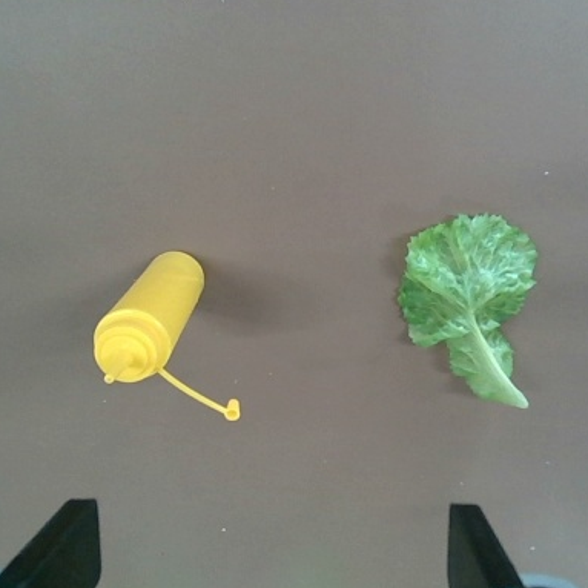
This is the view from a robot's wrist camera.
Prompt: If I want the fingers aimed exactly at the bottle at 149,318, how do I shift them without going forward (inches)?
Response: 3.6 inches to the left, 1.0 inches up

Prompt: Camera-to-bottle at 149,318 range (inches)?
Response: About 14.4 inches

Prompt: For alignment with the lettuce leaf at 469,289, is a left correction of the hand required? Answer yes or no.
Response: No

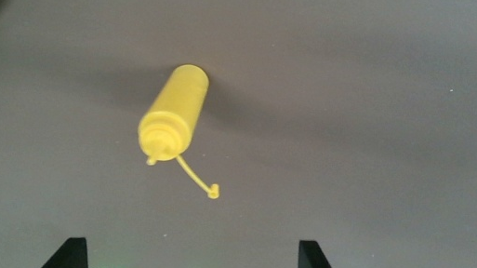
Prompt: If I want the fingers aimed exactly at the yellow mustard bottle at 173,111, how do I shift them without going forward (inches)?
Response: 1.2 inches to the left, 1.8 inches up

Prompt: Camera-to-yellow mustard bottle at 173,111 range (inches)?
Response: About 12.9 inches

